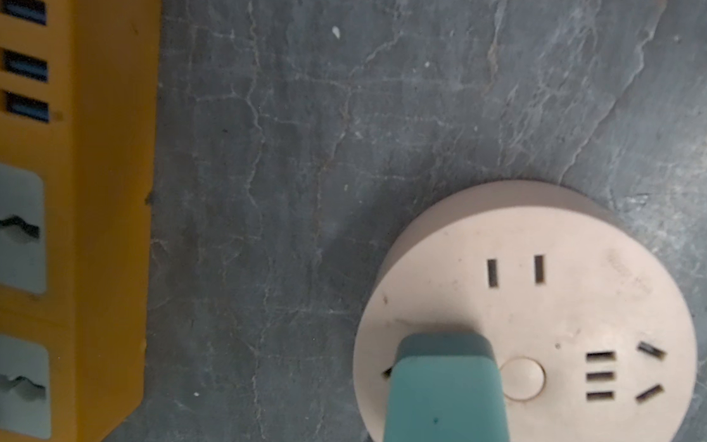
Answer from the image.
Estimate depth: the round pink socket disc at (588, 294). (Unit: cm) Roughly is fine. Roughly 10 cm
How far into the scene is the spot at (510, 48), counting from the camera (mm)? Roughly 118 mm
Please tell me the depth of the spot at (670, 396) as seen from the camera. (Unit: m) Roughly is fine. Roughly 0.11 m
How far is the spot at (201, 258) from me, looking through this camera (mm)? Roughly 164 mm
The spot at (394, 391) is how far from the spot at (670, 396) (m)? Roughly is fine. Roughly 0.08 m
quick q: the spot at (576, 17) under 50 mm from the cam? No
